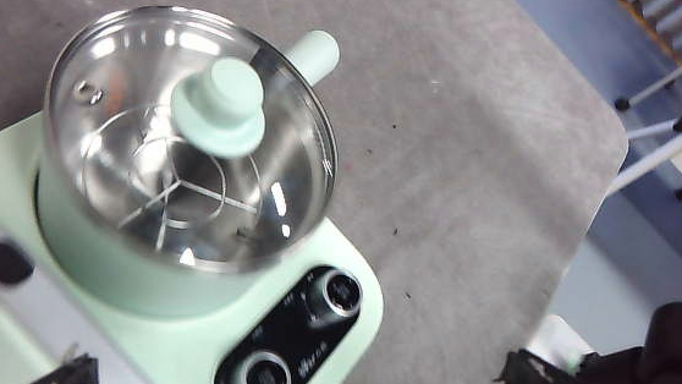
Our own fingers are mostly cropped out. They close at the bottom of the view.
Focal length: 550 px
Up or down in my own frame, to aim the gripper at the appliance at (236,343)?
down
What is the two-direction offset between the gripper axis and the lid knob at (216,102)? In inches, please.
left: 1.6 in and up: 1.5 in
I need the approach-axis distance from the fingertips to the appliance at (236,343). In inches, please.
7.8 in
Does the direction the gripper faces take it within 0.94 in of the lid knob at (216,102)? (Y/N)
N
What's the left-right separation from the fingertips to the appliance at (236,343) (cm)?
left: 4.3 cm
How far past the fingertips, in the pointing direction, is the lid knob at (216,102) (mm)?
160 mm
